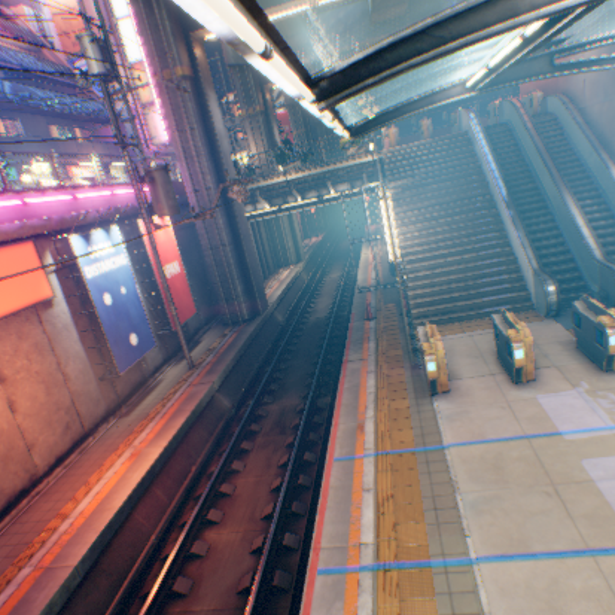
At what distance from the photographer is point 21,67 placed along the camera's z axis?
105 feet

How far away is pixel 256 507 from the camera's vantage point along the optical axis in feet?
36.1

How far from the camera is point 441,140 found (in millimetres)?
22891

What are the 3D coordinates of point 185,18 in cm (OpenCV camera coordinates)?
(-507, -1190, 2048)

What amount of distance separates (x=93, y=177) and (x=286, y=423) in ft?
94.5

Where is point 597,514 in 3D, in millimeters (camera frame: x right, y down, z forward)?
(4393, 3149, 7069)

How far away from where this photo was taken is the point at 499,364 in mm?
12690

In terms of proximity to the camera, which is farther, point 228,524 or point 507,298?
point 507,298

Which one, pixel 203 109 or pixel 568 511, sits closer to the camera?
pixel 568 511

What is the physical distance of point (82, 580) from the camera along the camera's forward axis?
868 centimetres

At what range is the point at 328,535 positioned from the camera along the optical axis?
7.89 metres

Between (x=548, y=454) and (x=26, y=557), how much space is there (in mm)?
10177

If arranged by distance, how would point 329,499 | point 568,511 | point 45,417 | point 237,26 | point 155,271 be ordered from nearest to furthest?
point 237,26 < point 568,511 < point 329,499 < point 45,417 < point 155,271

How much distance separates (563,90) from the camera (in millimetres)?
22306

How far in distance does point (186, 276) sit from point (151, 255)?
14.5 feet

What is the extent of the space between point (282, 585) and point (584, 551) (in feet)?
16.6

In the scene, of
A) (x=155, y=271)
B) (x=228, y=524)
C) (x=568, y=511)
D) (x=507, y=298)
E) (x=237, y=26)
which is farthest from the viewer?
(x=155, y=271)

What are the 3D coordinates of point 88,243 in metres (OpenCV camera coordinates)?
(-6.53, -1.86, 14.29)

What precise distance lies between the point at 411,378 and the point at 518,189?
1147cm

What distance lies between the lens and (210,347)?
20.1m

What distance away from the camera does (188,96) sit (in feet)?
67.4

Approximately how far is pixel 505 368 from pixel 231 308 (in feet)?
45.8

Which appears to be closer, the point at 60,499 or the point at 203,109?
the point at 60,499
